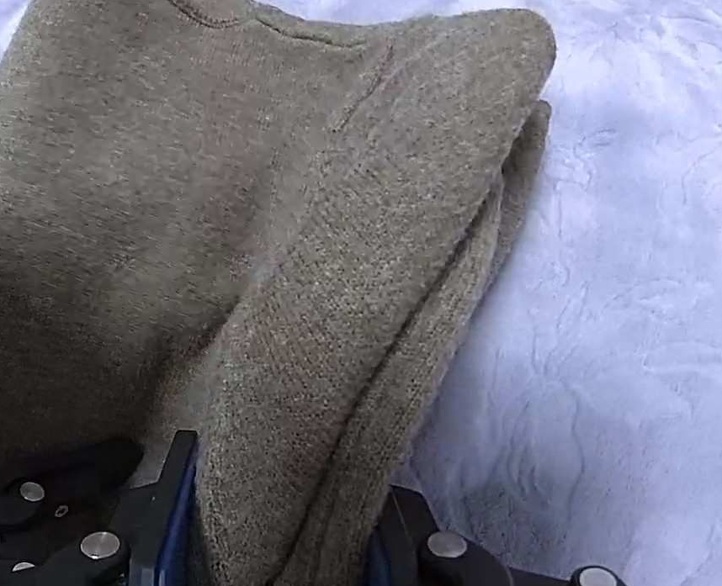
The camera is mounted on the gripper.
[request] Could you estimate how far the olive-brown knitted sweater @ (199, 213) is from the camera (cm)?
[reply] 14.1 centimetres
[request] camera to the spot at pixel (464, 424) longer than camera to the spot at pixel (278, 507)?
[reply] yes
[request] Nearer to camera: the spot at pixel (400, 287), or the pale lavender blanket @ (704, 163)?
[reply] the spot at pixel (400, 287)
